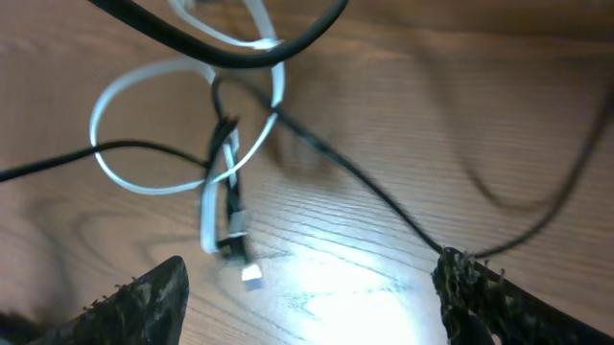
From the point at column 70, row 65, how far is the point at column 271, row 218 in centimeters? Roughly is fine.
Taking depth into account, the point at column 70, row 65 and the point at column 271, row 218 are 31 cm apart.
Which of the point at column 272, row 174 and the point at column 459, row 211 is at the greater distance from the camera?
Given the point at column 272, row 174 and the point at column 459, row 211, the farther one from the lens is the point at column 272, row 174.
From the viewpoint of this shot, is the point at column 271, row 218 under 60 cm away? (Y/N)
Y
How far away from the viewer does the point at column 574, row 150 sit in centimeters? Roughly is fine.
The point at column 574, row 150 sits 21 cm from the camera.
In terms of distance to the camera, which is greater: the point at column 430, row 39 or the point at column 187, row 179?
In terms of distance to the camera, between the point at column 430, row 39 and the point at column 187, row 179 the larger belongs to the point at column 187, row 179.
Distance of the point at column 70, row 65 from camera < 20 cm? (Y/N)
N
